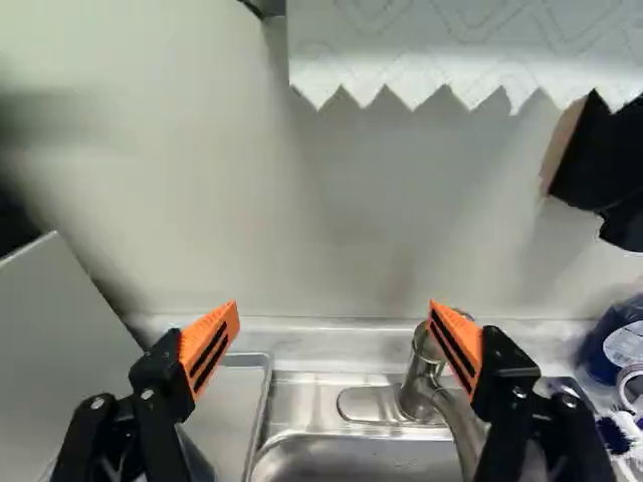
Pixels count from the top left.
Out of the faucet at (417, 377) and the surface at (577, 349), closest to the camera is the faucet at (417, 377).
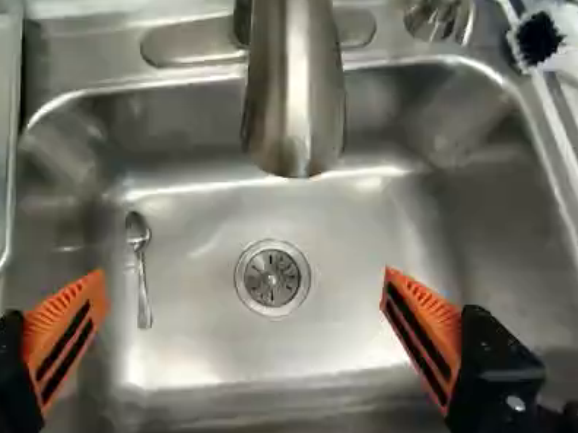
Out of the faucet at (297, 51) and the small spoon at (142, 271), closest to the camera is the faucet.
